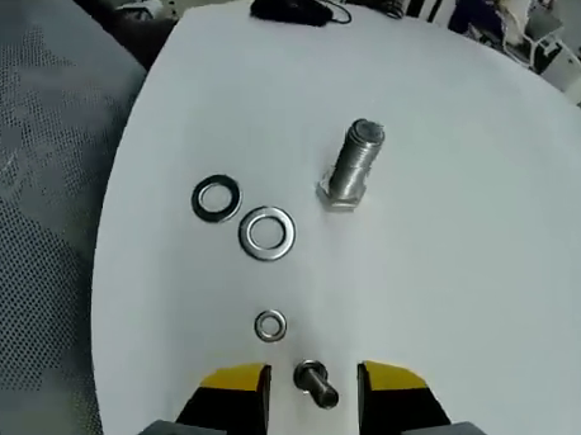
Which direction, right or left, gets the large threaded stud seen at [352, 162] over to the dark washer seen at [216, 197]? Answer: Left.
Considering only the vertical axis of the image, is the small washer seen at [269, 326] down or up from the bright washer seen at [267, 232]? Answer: Down.
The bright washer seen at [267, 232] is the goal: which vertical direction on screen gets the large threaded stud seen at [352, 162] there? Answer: Down.
